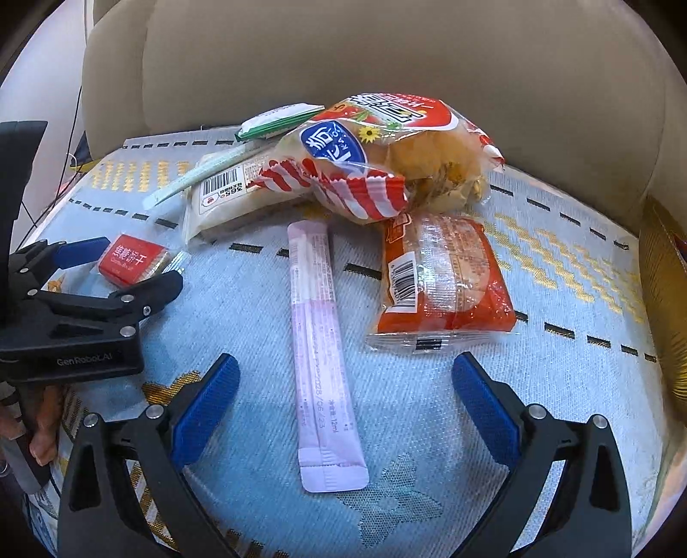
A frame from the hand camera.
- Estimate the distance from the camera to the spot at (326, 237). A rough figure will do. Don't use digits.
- one hundred forty millimetres
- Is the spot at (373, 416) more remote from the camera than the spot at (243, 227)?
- no
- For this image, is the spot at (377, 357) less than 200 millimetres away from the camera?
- yes
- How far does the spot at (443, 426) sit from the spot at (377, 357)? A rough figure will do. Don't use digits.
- forty-one millimetres
